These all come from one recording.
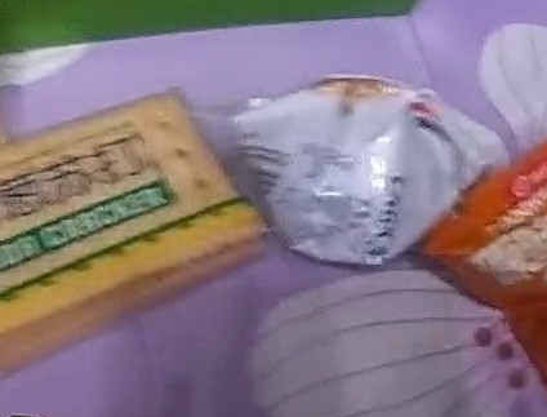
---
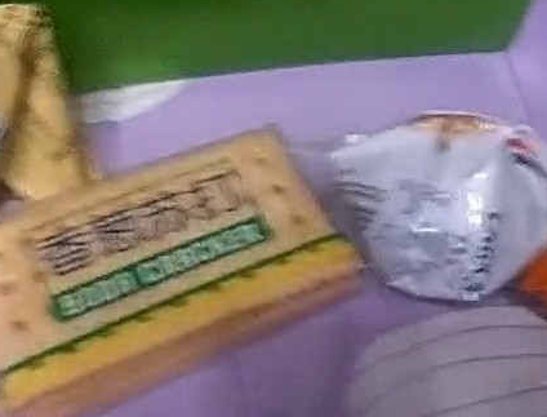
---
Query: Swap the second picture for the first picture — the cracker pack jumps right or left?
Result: Left.
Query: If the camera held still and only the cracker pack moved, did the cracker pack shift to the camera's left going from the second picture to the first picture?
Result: Yes.
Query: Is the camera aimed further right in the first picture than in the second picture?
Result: Yes.
